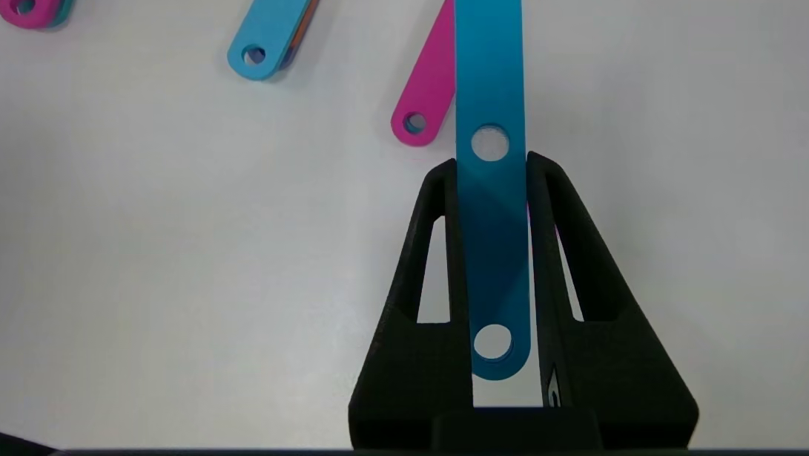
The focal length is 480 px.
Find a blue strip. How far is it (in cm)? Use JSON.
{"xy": [489, 33], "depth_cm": 13.1}
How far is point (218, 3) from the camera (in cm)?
20.5
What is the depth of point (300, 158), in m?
0.199
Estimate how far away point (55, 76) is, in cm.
19.7
